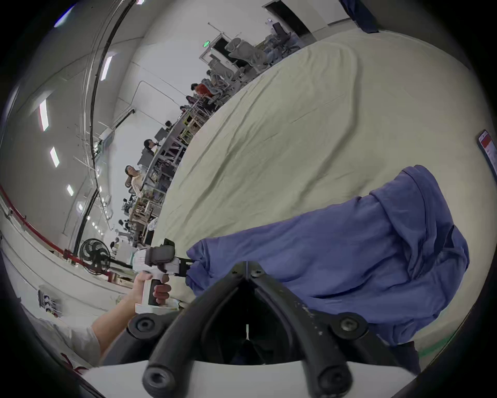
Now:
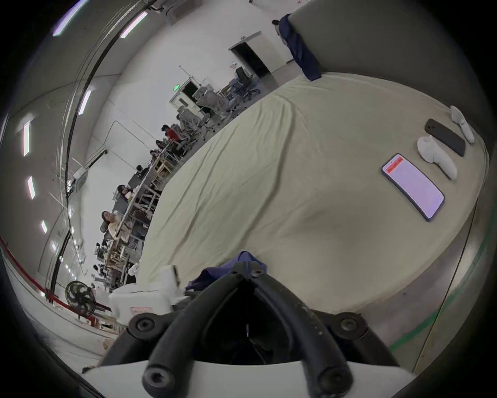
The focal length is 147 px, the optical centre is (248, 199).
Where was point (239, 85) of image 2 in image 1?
[276, 40]
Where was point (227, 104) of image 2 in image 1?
[264, 57]
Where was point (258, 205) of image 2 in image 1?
[325, 145]
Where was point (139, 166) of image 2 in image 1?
[168, 122]
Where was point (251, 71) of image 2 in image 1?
[289, 28]
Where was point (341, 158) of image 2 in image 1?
[433, 108]
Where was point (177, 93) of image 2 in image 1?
[208, 49]
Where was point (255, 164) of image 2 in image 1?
[314, 98]
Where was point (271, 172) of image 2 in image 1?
[342, 107]
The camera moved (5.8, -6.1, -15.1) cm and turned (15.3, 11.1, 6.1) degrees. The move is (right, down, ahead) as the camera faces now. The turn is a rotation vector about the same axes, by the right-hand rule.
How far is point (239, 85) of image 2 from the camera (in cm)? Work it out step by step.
Match in image 1: (276, 40)
Lens distortion: too large to triangulate
Depth ≈ 331.7 cm
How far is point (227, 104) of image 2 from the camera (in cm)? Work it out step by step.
Match in image 1: (264, 57)
Lens distortion: too large to triangulate
Depth ≈ 256.2 cm
